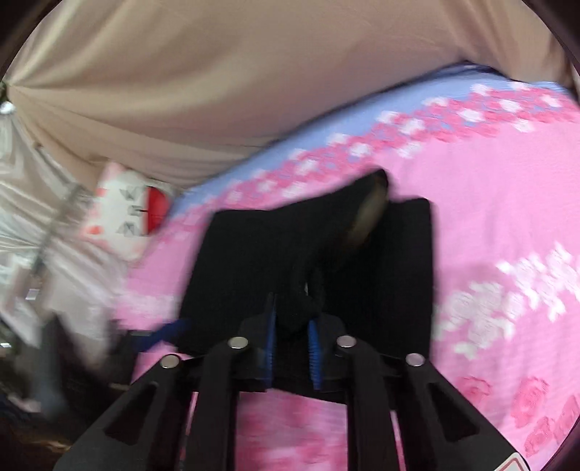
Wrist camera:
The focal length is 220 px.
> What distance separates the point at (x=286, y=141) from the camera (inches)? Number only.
18.2
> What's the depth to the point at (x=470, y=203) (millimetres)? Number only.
155
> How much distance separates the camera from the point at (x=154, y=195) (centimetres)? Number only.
70.1
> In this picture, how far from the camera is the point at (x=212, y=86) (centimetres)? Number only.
30.6
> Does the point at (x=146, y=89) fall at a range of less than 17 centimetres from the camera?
No
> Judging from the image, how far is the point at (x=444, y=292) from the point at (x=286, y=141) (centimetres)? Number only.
43.8
